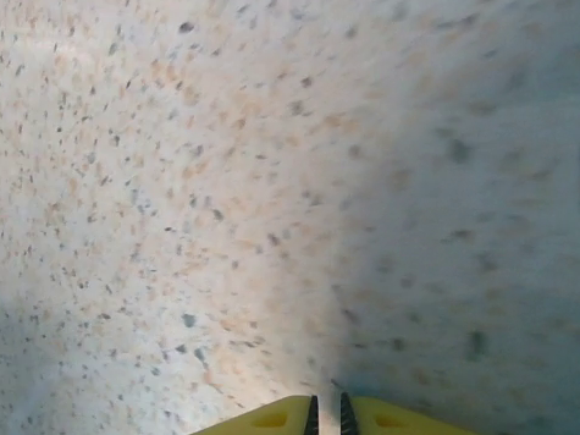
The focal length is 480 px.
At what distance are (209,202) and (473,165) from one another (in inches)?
2.42

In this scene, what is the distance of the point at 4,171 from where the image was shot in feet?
0.581

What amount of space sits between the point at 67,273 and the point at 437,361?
12.3 cm

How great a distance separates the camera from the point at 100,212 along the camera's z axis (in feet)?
0.463

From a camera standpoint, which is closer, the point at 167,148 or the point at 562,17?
the point at 562,17

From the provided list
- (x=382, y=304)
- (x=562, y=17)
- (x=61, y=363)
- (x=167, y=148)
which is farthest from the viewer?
(x=61, y=363)

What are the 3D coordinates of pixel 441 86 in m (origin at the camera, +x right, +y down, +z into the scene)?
(0.025, -0.021, 0.077)

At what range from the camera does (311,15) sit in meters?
0.092

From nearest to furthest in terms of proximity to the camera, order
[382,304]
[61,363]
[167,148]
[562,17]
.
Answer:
[562,17] < [382,304] < [167,148] < [61,363]

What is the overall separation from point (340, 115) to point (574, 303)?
5.1cm

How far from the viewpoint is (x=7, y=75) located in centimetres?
16.9

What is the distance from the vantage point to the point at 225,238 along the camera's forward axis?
0.111 metres

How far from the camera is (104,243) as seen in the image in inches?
5.58

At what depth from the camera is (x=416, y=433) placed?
2.78 inches

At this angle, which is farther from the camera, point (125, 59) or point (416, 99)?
point (125, 59)

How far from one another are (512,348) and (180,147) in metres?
0.085

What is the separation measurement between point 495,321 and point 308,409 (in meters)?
0.035

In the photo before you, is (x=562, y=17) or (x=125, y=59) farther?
(x=125, y=59)

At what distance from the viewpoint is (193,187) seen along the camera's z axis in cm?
11.6

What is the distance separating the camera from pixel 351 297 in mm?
91

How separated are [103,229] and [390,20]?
0.326 feet

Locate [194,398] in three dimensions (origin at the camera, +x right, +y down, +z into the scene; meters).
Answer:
(-0.024, 0.047, 0.123)

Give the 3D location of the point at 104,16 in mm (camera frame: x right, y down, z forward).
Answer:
(-49, -53, 132)
